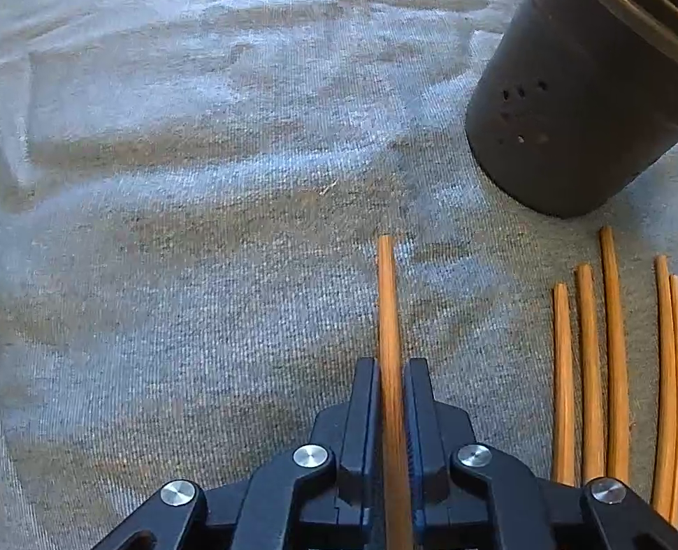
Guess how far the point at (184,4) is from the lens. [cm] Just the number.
19.1
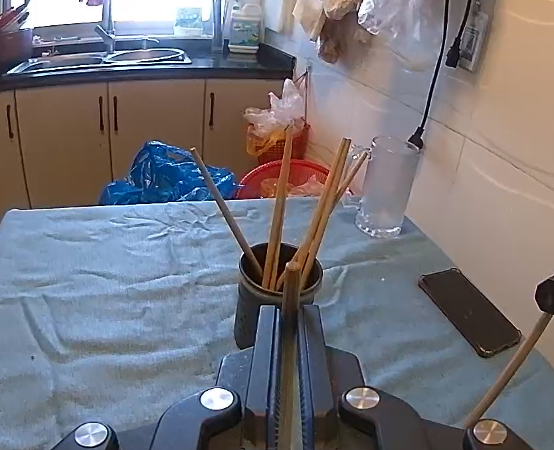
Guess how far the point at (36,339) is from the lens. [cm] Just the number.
38.1
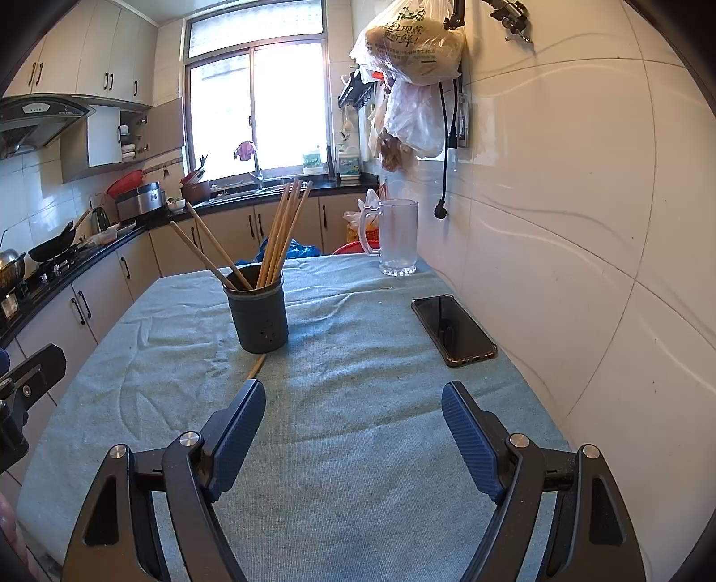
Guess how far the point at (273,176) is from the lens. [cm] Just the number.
181.9
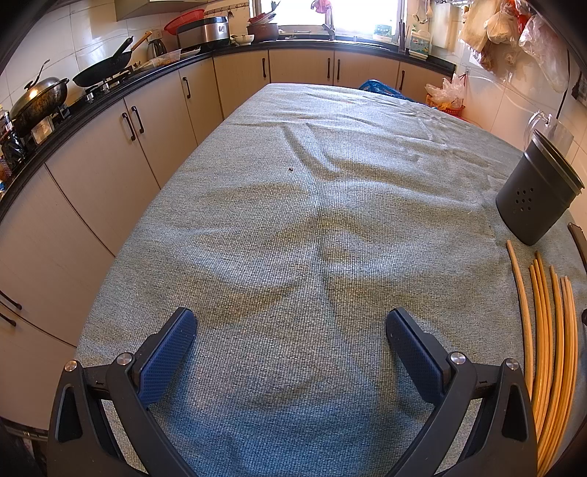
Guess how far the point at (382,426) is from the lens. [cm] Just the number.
7.6
